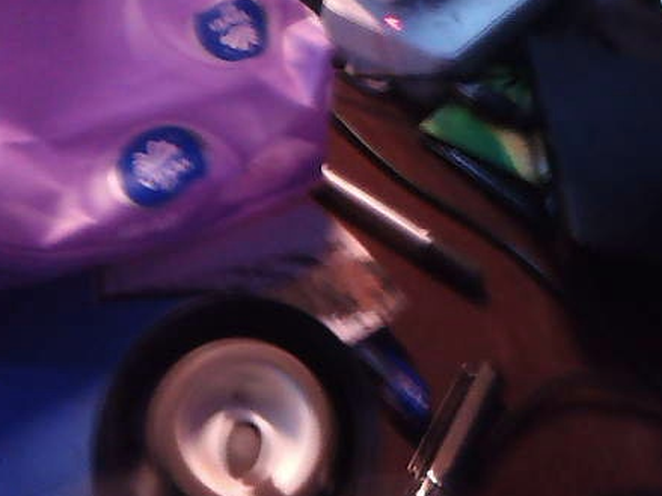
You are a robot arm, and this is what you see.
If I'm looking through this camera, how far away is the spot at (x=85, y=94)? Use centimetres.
About 18 centimetres.
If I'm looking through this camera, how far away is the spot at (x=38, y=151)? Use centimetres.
About 17 centimetres.
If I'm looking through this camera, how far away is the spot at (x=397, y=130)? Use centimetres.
About 31 centimetres.
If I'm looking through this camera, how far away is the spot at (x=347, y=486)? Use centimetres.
About 15 centimetres.
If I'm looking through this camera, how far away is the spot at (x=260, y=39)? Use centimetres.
About 21 centimetres.
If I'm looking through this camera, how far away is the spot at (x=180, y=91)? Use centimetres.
About 19 centimetres.
